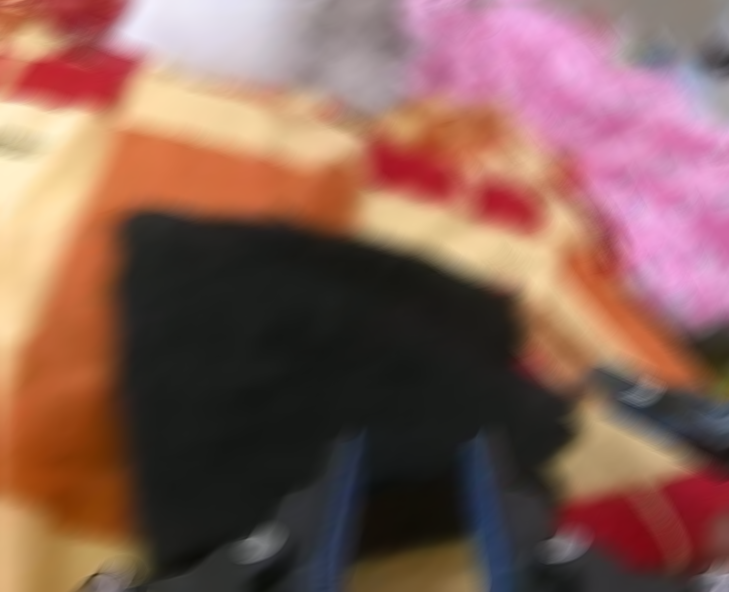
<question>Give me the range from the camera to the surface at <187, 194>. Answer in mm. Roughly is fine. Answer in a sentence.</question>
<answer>In camera coordinates, the surface at <187, 194> has a depth of 349 mm.</answer>
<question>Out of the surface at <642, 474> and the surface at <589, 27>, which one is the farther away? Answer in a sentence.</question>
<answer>Depth comparison of the surface at <642, 474> and the surface at <589, 27>: the farther is the surface at <589, 27>.</answer>
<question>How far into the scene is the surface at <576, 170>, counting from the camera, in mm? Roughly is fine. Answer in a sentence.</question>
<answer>The distance between the lens and the surface at <576, 170> is 1079 mm.</answer>
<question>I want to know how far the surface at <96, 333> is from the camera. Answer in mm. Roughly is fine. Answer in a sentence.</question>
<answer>The range from the camera to the surface at <96, 333> is 220 mm.</answer>
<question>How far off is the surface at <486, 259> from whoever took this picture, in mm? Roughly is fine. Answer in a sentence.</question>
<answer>The camera sees the surface at <486, 259> at a depth of 497 mm.</answer>
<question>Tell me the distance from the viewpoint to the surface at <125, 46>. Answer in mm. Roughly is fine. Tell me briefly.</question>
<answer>The surface at <125, 46> sits 748 mm from the camera.</answer>
